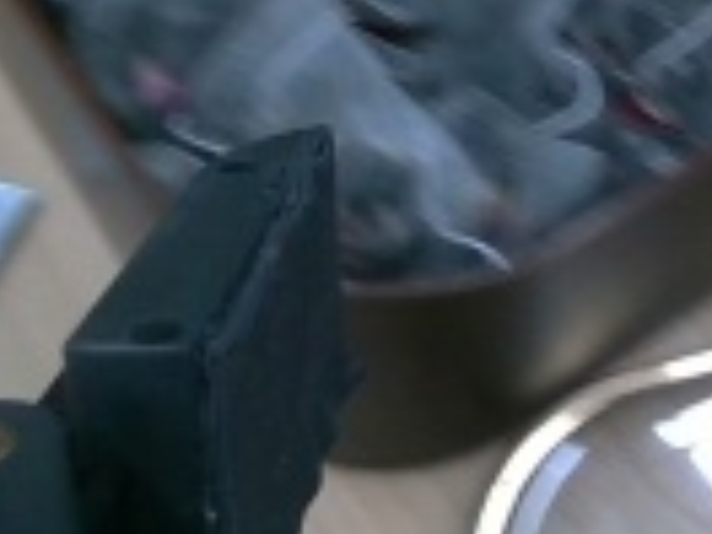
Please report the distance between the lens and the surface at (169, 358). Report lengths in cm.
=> Estimated at 7.0 cm.
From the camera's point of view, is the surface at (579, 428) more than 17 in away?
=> Nope.
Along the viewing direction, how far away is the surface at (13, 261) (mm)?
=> Around 235 mm.
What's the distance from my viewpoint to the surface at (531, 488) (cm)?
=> Close to 20.9 cm.
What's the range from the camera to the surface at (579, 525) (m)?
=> 0.204 m, roughly.
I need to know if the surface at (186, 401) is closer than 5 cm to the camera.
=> Nope.
